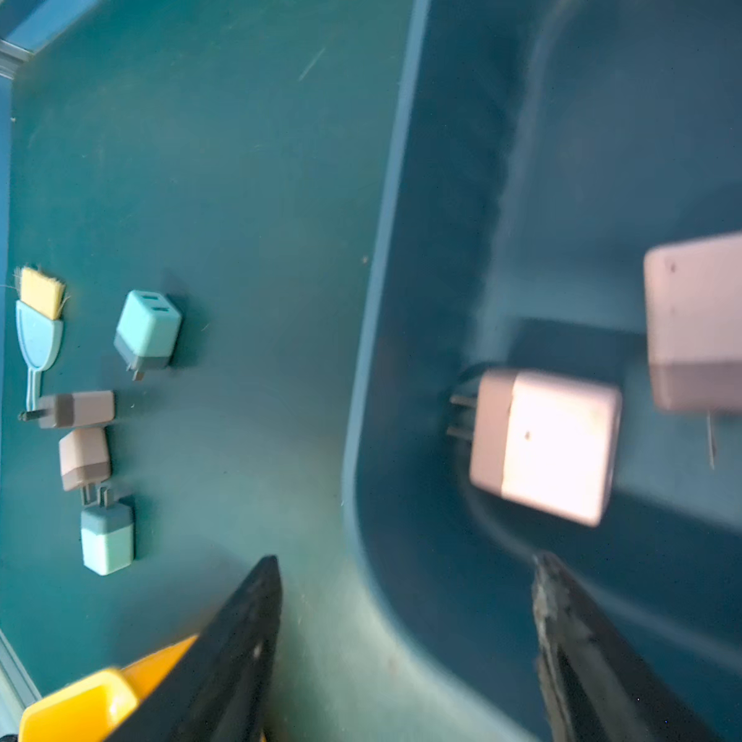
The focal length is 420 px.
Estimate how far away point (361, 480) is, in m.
0.143
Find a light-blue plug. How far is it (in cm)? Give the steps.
Pixel: (148, 326)
Opposite edges: (116, 328), (175, 343)
Span in pixels = sqrt((175 - 116)^2 + (343 - 328)^2) = 61 px
Real span ≈ 4.4 cm
Depth = focal length * real span / span in pixels = 420 * 4.4 / 61 = 30.3 cm
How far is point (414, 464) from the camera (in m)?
0.164
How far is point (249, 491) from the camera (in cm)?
27.3
